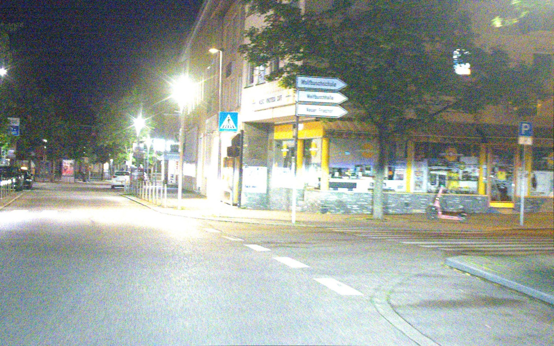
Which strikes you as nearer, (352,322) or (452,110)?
(352,322)

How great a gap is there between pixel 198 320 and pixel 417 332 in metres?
2.07

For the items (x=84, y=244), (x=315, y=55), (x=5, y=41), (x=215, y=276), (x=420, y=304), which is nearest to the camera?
(x=420, y=304)

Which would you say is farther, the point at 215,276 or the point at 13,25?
the point at 13,25

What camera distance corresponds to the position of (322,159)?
33.8 m

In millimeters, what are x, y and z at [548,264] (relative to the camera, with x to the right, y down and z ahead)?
(3787, 1307, 13671)

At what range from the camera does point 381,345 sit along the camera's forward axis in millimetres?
7973

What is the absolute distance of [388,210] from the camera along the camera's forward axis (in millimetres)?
28599

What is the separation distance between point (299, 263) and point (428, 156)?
66.1 feet

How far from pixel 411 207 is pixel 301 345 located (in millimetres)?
25763

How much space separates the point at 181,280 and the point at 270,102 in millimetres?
23744

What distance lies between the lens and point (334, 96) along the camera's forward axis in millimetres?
26618

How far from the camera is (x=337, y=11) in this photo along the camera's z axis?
30.2m

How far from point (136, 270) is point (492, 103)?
16.9m

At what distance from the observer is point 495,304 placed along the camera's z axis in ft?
34.8

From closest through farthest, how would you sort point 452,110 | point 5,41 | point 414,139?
point 5,41, point 452,110, point 414,139

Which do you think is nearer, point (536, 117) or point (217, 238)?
point (217, 238)

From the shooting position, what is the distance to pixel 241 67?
42833 mm

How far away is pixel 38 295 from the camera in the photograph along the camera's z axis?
10836 millimetres

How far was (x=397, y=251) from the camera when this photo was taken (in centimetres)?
1666

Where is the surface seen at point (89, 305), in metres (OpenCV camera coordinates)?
(-1.90, 1.39, 10.15)

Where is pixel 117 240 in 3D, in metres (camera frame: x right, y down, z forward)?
(-3.09, 1.37, 19.36)

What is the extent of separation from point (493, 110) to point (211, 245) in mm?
17628
